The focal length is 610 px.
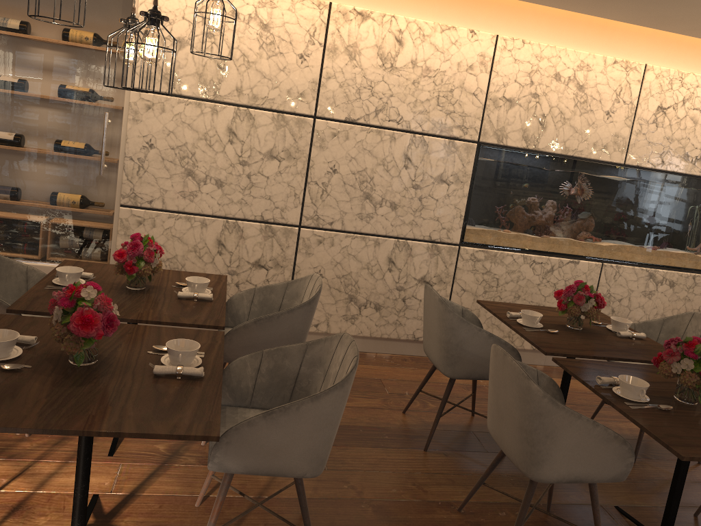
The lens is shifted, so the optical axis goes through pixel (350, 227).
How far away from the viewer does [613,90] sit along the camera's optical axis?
466cm

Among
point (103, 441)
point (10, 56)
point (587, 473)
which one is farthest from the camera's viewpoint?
point (10, 56)

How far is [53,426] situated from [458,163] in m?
3.44

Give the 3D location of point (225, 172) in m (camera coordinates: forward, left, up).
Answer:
(4.24, 0.87, 0.38)

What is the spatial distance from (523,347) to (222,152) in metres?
2.83

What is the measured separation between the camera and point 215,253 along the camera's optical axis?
4.32 metres

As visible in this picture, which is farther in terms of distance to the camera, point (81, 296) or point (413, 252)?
point (413, 252)

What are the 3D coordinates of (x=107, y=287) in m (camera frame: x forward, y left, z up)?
(3.00, 1.20, -0.30)

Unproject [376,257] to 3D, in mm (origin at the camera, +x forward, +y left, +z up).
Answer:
(4553, -193, -222)

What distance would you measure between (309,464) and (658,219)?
3996 mm

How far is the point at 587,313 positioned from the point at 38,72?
373 cm

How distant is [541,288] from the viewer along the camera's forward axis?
4.86 metres

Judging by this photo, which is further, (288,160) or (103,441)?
(288,160)

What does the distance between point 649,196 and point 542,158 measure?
1011mm

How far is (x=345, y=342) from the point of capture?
2380mm

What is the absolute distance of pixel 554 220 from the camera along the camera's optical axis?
479cm

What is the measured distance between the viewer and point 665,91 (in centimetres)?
475

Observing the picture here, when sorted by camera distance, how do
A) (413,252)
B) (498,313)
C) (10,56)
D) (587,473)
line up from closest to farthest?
1. (587,473)
2. (498,313)
3. (10,56)
4. (413,252)

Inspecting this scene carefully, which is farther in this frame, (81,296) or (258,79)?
(258,79)

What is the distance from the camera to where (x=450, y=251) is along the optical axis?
4.66 metres

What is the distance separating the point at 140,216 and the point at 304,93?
4.65 ft

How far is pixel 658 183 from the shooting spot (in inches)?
193

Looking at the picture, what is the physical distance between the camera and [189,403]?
1.95 metres
